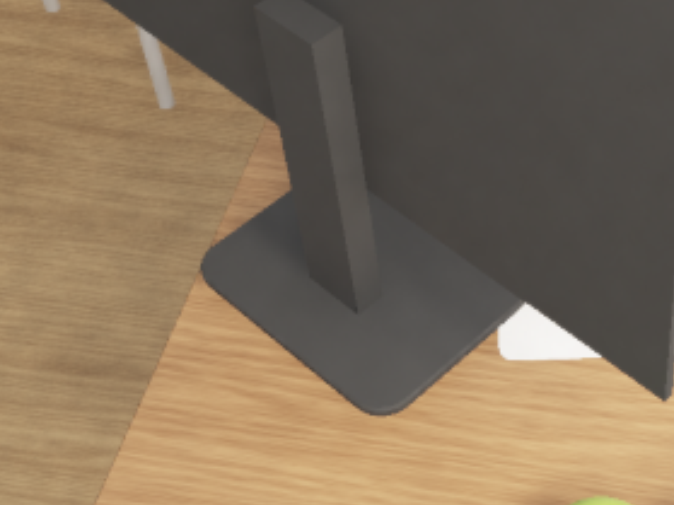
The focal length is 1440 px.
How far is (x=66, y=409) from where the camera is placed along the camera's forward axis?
223.6 cm

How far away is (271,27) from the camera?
918 mm

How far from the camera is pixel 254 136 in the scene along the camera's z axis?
2.569 metres

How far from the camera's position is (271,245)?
3.773 ft

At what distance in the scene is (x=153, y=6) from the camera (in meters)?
1.112
